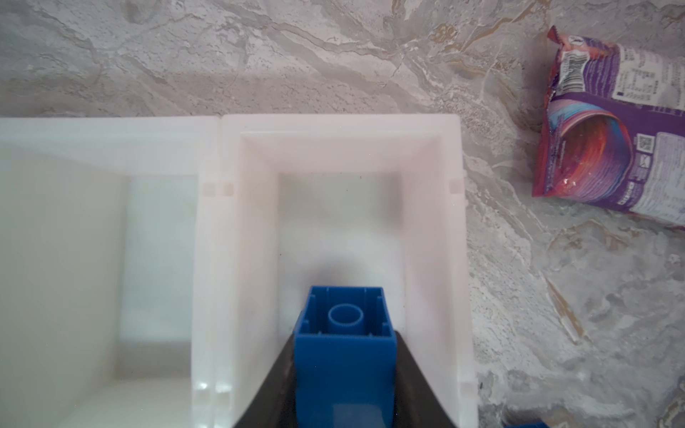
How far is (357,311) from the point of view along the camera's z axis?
0.285 feet

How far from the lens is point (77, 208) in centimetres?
15.2

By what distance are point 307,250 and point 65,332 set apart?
0.494ft

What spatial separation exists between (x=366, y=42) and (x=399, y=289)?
198 millimetres

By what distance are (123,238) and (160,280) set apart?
41mm

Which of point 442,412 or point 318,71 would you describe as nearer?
point 442,412

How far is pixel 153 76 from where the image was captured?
8.00 inches

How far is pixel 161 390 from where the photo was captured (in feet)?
0.548

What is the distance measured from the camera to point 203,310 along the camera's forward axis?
0.364ft

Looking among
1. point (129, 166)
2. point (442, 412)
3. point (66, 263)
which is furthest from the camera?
point (129, 166)

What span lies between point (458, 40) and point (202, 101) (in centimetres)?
22.6

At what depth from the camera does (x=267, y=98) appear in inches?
7.99

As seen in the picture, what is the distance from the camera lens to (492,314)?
191mm

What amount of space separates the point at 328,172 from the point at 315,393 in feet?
0.471

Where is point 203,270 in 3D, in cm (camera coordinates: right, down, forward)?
(-6.6, 2.7, 11.2)

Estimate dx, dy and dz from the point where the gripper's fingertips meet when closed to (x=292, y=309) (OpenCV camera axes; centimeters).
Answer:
(-3.9, 2.2, 9.0)

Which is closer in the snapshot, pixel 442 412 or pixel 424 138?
pixel 442 412

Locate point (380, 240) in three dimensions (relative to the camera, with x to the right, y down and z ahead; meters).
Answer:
(0.028, 0.024, 0.191)

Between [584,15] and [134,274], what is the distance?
0.432 m

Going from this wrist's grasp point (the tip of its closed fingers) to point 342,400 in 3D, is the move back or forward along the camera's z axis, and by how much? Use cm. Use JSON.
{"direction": "back", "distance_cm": 2.2}

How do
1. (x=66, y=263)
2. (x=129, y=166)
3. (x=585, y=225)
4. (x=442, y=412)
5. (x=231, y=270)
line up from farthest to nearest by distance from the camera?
(x=585, y=225) → (x=129, y=166) → (x=66, y=263) → (x=231, y=270) → (x=442, y=412)

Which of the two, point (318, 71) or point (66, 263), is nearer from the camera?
point (66, 263)

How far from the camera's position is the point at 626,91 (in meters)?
0.180

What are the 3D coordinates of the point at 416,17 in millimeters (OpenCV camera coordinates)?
(64, -158, 212)

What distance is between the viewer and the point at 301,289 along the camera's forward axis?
186 mm

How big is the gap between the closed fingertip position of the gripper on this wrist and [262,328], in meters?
0.074

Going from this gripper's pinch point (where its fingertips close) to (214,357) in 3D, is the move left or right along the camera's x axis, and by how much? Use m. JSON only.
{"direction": "left", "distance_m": 0.058}
